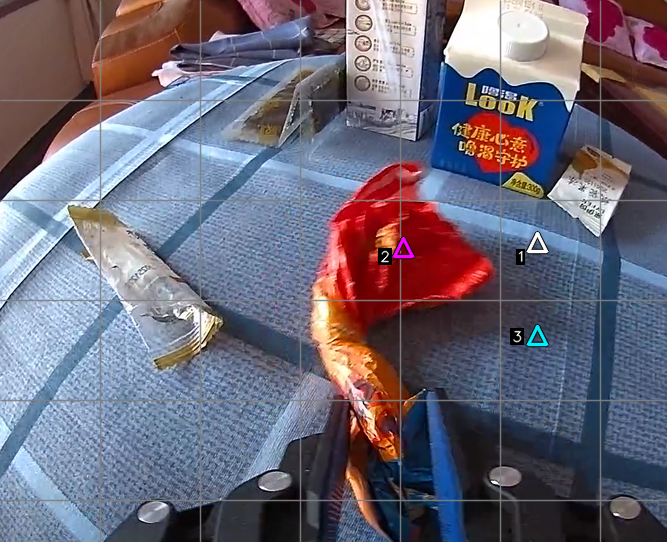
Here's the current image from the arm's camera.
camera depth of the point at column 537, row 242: 178mm
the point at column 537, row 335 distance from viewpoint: 145mm
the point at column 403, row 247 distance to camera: 143mm
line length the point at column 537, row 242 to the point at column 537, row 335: 55mm
